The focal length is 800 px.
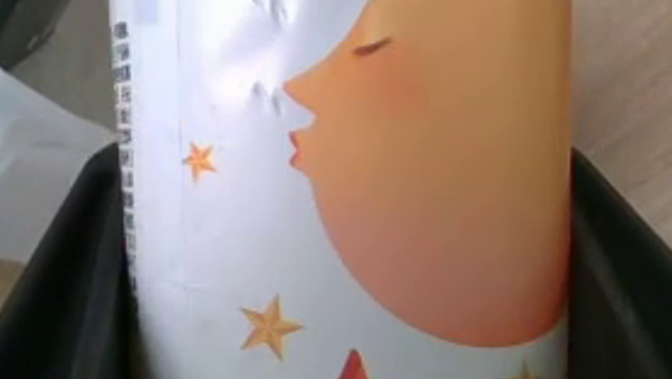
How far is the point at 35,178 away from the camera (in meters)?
0.209

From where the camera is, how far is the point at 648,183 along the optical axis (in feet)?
1.250

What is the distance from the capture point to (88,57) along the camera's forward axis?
287 millimetres

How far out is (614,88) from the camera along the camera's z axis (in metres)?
0.399

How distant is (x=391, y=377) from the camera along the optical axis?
93 millimetres

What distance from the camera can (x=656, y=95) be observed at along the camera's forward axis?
383mm
